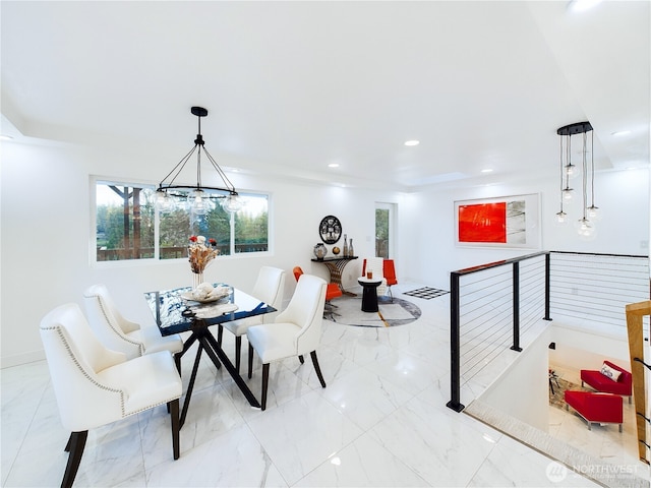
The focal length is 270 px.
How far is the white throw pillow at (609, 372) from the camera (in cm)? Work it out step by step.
Edges: (602, 364), (621, 376)
Real size ~ 34.2 cm
Size in pixels = sqrt((621 - 602)**2 + (376 - 364)**2) = 22 px
Depth = focal length * real size / size in pixels = 270 * 34.2 / 22 = 419.7 cm
